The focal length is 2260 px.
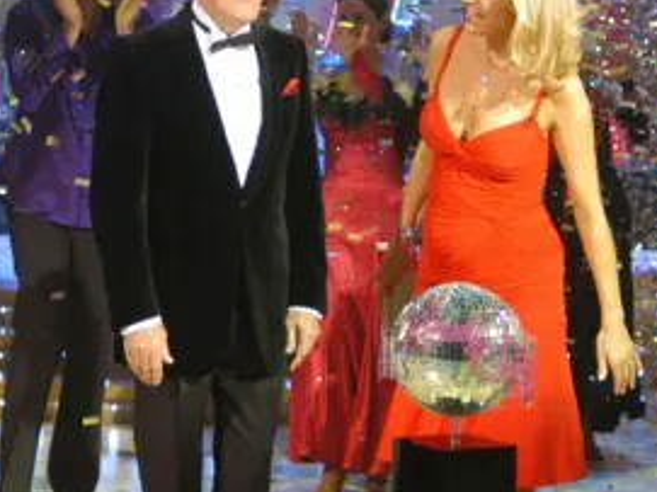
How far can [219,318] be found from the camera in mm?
4661

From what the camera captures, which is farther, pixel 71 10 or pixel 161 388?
pixel 71 10

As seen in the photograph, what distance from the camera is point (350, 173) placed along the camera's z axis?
7.21m

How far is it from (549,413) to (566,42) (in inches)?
31.0

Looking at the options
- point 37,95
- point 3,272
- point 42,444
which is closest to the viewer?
point 37,95

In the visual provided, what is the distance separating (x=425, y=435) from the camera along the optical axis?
4.78m

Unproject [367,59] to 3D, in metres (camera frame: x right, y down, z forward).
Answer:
(0.12, -0.59, 7.15)

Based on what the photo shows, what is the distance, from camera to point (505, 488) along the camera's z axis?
427 centimetres

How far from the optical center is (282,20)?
523 inches

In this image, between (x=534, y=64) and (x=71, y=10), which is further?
(x=71, y=10)

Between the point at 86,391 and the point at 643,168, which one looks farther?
the point at 643,168

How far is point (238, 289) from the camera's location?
4.67 m

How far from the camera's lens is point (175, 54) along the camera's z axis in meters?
4.66

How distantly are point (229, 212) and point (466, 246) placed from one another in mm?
575

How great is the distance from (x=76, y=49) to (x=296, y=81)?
206 centimetres

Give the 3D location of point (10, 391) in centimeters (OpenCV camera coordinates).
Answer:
(-94, 43, 670)

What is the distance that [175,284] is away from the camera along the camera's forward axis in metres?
4.66

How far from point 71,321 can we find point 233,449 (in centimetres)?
212

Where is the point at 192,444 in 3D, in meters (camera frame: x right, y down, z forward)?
(-0.28, 0.41, 4.72)

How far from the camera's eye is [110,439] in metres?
8.24

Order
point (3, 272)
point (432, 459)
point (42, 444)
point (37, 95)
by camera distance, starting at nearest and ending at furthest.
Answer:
point (432, 459), point (37, 95), point (42, 444), point (3, 272)

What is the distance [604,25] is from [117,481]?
216 inches

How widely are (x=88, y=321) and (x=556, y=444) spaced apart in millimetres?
2276
